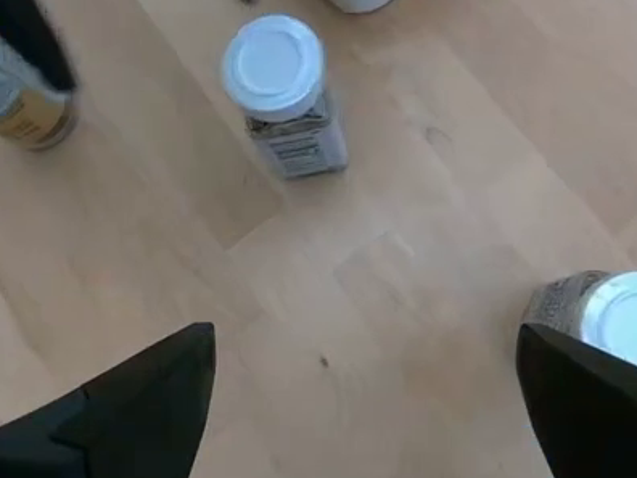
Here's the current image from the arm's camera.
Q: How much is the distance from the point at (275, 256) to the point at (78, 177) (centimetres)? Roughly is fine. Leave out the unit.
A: 15
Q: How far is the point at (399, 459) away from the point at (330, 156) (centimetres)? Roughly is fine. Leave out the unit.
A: 17
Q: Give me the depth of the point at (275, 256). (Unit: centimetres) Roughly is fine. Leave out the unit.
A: 32
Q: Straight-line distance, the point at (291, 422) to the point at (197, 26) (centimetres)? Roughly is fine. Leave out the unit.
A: 27
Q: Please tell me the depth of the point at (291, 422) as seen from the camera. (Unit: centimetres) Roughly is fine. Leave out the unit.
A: 30
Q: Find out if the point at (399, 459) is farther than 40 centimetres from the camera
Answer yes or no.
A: no
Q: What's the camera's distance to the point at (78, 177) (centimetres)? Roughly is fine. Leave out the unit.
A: 35
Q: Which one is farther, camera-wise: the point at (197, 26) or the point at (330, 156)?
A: point at (197, 26)
